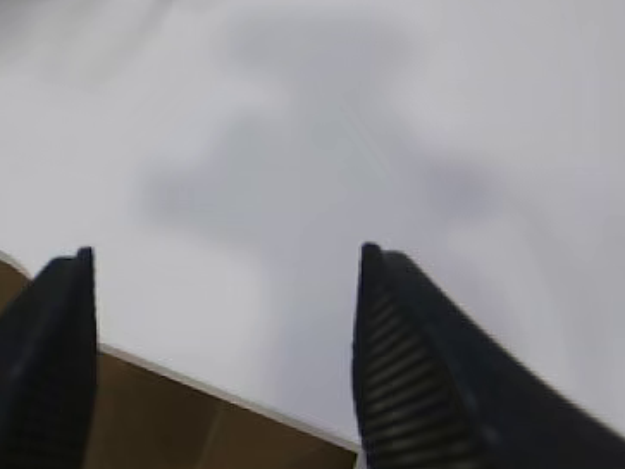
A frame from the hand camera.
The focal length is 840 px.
The surface at column 104, row 238 lies at roughly 17.2 in from the camera.
Of the surface at column 429, row 321 and the surface at column 166, row 442, the more remote from the camera is the surface at column 166, row 442.
Ranking the surface at column 14, row 178 and the surface at column 97, row 456 by depth, the farther comes out as the surface at column 97, row 456.
The camera sees the surface at column 88, row 49 at a depth of 19.0 in.
